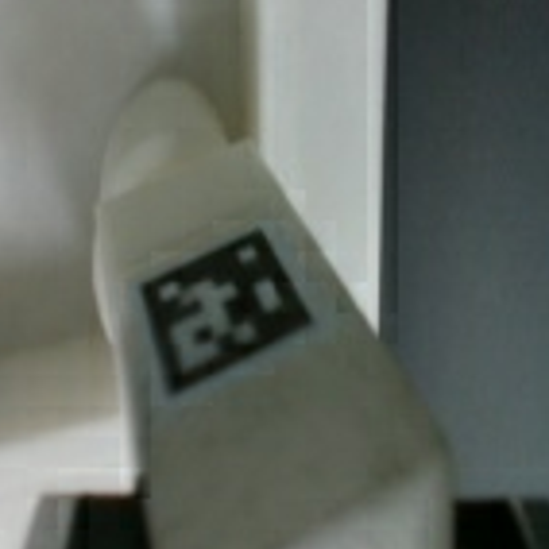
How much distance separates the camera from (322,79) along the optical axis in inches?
4.84

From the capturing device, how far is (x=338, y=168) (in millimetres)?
128

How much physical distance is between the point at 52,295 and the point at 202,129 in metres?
0.047

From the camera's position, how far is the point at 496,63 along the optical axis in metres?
0.164

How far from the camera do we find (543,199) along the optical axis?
17.7cm

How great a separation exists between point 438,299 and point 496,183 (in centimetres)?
2.4

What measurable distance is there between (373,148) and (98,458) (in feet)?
0.228

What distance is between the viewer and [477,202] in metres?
0.173

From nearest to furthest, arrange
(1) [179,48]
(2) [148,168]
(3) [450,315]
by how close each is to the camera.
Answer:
1. (2) [148,168]
2. (1) [179,48]
3. (3) [450,315]

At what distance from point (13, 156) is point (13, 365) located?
2.8 centimetres

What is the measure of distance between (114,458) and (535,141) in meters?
0.122

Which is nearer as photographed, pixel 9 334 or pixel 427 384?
pixel 9 334

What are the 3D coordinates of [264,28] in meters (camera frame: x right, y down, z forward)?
(-0.002, -0.027, 0.118)

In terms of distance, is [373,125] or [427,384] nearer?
[373,125]

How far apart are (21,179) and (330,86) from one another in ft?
0.238

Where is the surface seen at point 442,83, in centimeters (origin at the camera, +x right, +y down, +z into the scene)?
(4.4, -2.9, 16.2)

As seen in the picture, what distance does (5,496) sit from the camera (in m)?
0.130

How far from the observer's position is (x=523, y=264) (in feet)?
0.593

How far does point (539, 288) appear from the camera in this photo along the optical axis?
0.603ft

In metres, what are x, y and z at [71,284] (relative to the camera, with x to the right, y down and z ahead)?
(-0.049, 0.001, 0.147)

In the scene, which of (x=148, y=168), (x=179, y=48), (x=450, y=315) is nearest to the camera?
(x=148, y=168)

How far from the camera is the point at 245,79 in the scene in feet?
0.449

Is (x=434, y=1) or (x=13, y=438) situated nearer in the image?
(x=13, y=438)
